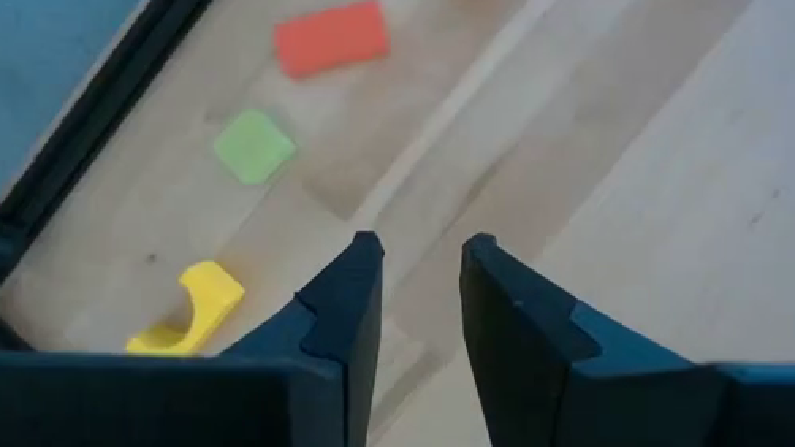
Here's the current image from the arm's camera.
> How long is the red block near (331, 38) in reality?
That's around 6.2cm.
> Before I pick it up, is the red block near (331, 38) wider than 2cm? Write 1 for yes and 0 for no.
1
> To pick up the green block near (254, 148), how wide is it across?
I'd say 3.9cm.
